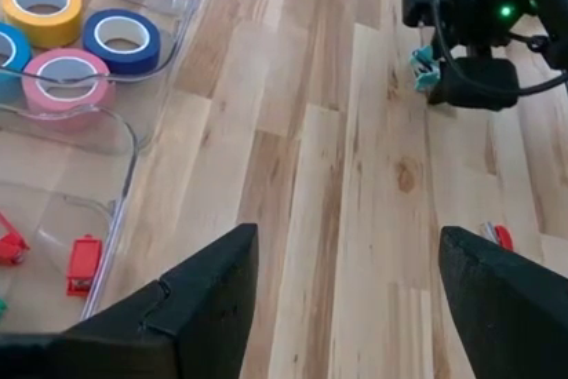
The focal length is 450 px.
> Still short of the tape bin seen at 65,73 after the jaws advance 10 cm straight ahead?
Yes
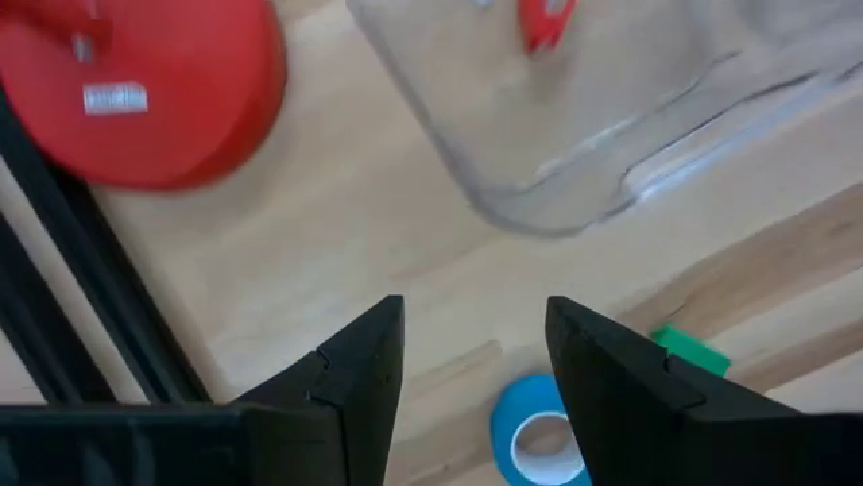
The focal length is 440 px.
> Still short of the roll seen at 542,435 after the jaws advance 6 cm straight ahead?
Yes
